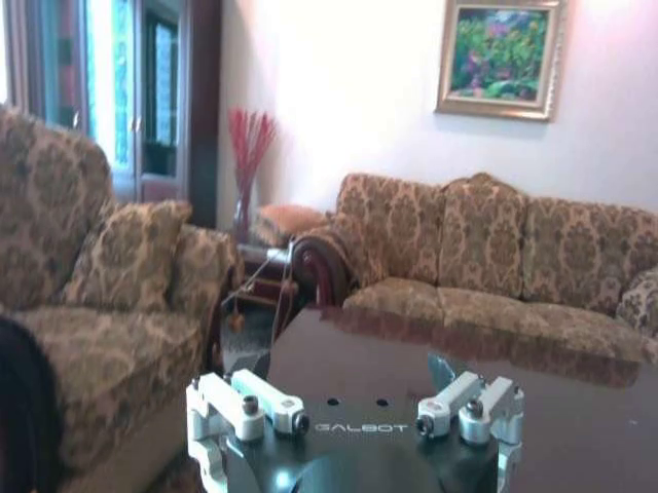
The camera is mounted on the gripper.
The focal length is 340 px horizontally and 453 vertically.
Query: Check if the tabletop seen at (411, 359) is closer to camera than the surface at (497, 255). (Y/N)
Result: Y
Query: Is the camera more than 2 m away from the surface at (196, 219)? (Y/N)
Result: Y
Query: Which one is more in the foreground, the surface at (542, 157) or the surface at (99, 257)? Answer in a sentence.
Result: Of the surface at (542, 157) and the surface at (99, 257), the one in front from the camera's view is the surface at (99, 257).
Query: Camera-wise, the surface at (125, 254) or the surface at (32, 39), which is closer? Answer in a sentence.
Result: Comparing the surface at (125, 254) and the surface at (32, 39), the smaller distance from the camera belongs to the surface at (125, 254).
